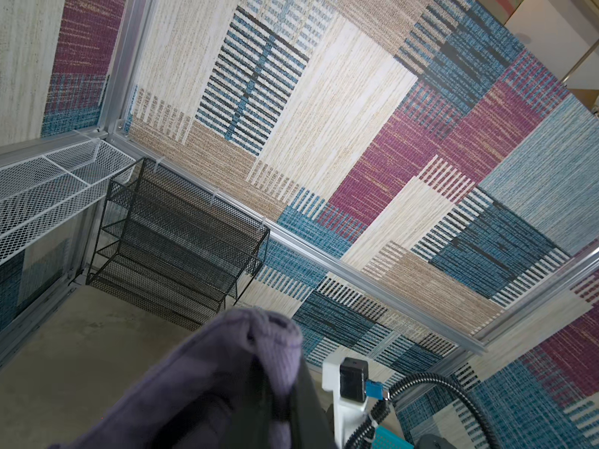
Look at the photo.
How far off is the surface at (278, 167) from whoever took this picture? 59 cm.
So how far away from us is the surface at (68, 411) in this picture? 45 cm.
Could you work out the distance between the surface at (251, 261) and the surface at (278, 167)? 26 cm.
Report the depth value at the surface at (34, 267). 50 cm.
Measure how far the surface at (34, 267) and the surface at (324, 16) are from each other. 77 cm.
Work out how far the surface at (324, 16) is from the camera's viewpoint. 45 cm.
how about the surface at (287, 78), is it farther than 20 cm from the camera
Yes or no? Yes.
